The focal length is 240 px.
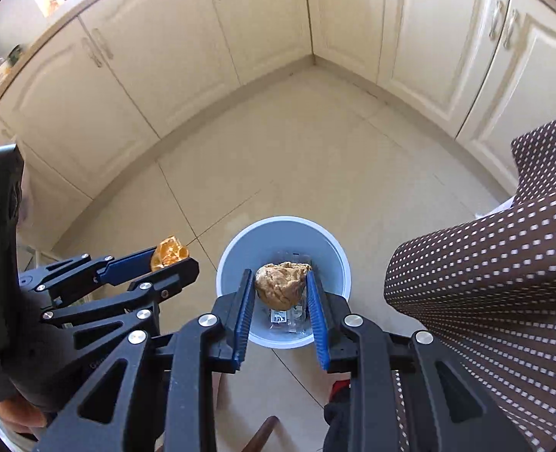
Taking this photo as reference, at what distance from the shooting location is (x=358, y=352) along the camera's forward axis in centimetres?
6.3

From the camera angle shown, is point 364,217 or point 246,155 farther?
point 246,155

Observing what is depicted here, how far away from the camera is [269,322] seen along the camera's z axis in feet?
1.617

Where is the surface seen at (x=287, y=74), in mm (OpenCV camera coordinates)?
(48, -748, 1002)

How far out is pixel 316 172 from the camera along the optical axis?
0.764m

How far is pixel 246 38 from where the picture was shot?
72.3 centimetres

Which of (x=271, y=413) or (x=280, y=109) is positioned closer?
(x=271, y=413)

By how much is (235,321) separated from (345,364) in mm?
41

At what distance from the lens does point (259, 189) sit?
2.531 feet

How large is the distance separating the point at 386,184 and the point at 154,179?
88.6 centimetres

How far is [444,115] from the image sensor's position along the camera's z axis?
62.4cm

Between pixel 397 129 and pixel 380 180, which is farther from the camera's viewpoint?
pixel 397 129

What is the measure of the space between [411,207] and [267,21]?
2.994 feet

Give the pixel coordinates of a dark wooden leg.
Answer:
(252, 448)

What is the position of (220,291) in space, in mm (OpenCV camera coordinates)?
(-101, 115, 397)

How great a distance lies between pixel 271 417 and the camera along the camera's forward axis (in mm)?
484

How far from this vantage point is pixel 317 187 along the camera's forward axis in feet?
2.435

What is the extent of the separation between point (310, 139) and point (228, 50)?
49.7 cm
